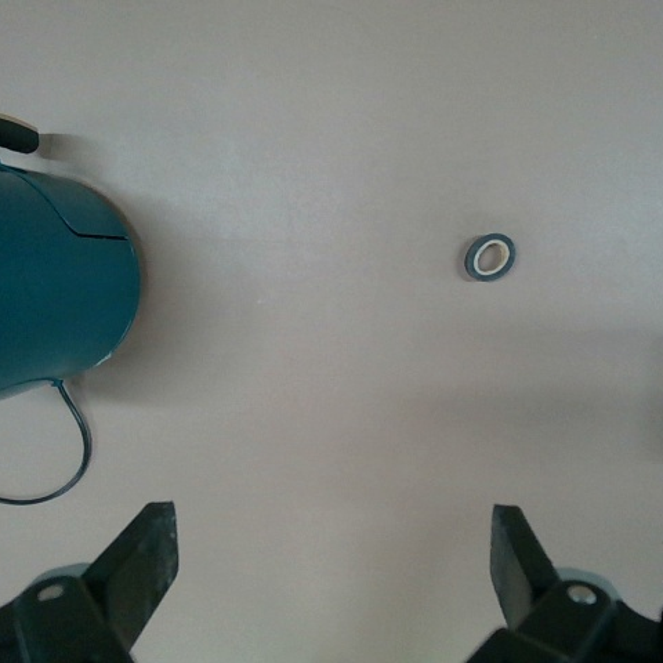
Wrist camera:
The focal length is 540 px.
Question: Find the left/right offset of the large dark teal round container located at (17, 276) relative to the tips of the gripper.
Options: 26.4 centimetres right | 26.4 centimetres left
Answer: 26.4 centimetres left

Question: Given the gripper's current pointing direction, how far ahead of the fingertips is the large dark teal round container located at (17, 276)?
Options: 25.9 centimetres | 42.1 centimetres | 9.8 centimetres | 15.9 centimetres
Answer: 25.9 centimetres

Question: Is it an upward or downward move in the gripper's image to point at the large dark teal round container located at (17, 276)?
Options: up | down
Answer: up

